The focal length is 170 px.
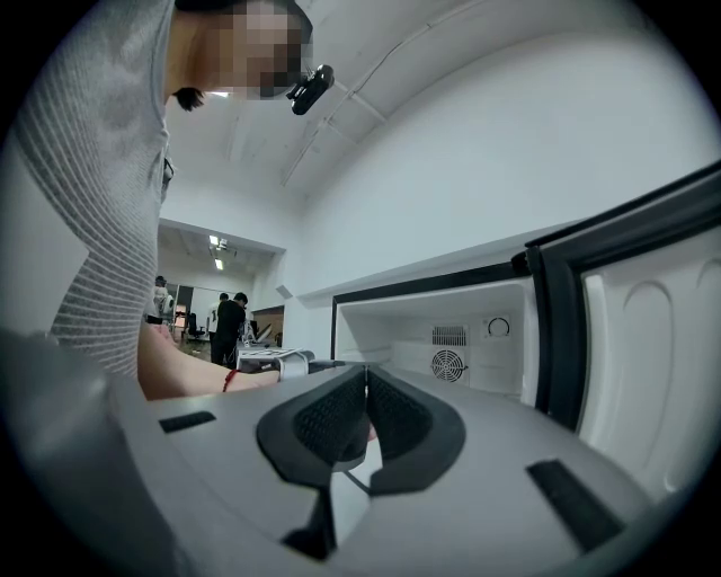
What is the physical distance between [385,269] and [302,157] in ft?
6.649

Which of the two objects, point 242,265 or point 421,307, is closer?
point 421,307

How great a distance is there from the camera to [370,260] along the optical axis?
46.53 inches

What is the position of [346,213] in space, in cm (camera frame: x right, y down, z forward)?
(-16.8, -68.9, 153.6)

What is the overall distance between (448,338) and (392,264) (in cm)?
69.2

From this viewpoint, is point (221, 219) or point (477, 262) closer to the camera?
point (477, 262)

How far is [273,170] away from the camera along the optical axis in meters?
2.255

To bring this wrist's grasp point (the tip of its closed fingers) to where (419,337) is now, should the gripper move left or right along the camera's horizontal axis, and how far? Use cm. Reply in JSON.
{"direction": "right", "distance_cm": 16.2}

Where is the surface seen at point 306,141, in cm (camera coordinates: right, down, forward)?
(-74.2, -188.2, 175.8)

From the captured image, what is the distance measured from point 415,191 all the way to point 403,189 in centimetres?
10.5

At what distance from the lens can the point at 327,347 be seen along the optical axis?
5.279 feet

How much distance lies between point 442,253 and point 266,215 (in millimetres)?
2434

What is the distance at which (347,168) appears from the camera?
68.23 inches

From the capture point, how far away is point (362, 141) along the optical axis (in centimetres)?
161.8

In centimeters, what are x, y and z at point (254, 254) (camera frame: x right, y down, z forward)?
(-337.9, -99.0, 465.9)

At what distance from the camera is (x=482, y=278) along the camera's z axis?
0.599ft

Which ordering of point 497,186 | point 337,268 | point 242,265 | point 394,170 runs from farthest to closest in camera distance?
point 242,265 > point 337,268 > point 394,170 > point 497,186

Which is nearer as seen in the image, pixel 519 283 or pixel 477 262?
pixel 519 283

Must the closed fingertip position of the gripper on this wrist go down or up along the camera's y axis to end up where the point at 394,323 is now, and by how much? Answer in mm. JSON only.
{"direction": "down", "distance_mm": 65}

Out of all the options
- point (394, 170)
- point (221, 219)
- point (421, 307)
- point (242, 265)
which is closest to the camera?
point (421, 307)

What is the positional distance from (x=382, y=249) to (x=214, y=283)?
216.29 inches

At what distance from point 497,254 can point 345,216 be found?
1287mm

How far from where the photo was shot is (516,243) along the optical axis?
23.34 inches

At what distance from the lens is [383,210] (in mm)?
1160

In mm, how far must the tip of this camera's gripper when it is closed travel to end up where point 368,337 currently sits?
355

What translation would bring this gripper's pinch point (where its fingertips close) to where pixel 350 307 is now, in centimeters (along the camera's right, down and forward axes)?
(-2.4, -0.5, 28.3)

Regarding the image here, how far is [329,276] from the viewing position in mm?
1569
